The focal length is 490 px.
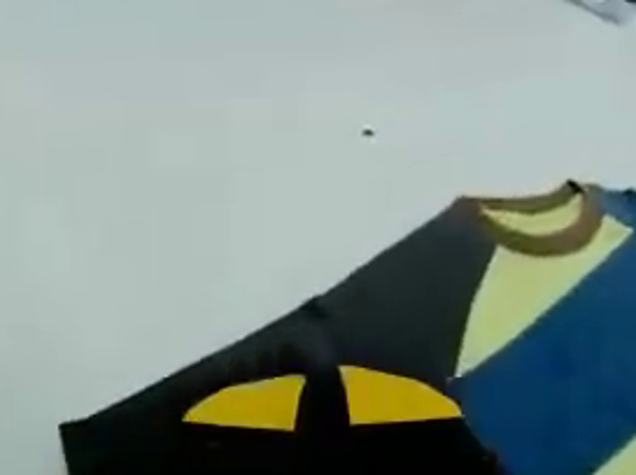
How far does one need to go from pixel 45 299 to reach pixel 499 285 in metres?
0.272

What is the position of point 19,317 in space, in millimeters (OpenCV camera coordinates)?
(-167, 52, 241)

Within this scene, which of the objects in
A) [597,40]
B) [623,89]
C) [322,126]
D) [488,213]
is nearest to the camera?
[488,213]

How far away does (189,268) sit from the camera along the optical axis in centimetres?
28.8

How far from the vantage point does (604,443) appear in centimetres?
21.5

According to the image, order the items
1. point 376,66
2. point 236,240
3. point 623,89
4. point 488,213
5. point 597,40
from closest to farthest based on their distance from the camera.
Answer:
point 236,240
point 488,213
point 376,66
point 623,89
point 597,40

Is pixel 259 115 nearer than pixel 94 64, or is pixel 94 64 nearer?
pixel 259 115

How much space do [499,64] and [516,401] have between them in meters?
0.472

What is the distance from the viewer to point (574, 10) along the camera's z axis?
0.868m

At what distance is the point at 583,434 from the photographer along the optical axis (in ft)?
0.721

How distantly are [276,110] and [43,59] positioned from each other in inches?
11.19

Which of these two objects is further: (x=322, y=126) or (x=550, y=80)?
(x=550, y=80)

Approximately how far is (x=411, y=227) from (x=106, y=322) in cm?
20.3

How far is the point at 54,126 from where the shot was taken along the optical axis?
0.374 m

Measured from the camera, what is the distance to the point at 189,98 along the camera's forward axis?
0.426 metres

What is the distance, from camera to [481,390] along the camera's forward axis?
9.41 inches

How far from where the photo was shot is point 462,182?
1.238 ft

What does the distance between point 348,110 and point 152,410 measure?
1.041 feet

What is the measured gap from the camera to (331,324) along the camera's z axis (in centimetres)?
26.5

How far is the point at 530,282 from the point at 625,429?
0.382 feet

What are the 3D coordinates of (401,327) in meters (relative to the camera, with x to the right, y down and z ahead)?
(0.046, 0.050, 0.268)

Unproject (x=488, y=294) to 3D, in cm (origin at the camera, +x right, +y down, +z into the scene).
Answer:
(10.3, 3.7, 28.9)

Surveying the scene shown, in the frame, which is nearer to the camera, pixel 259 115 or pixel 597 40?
pixel 259 115
